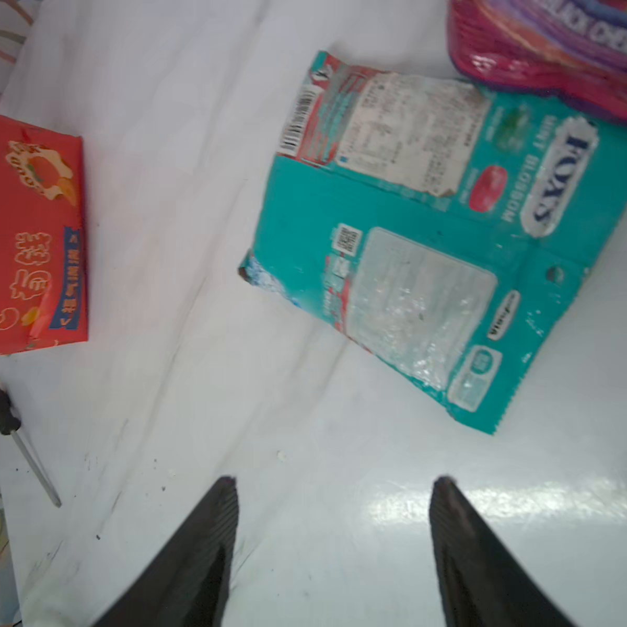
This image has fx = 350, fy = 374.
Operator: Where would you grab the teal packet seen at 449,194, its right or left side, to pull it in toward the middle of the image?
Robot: left
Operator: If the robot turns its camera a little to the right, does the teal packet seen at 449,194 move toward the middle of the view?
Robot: yes
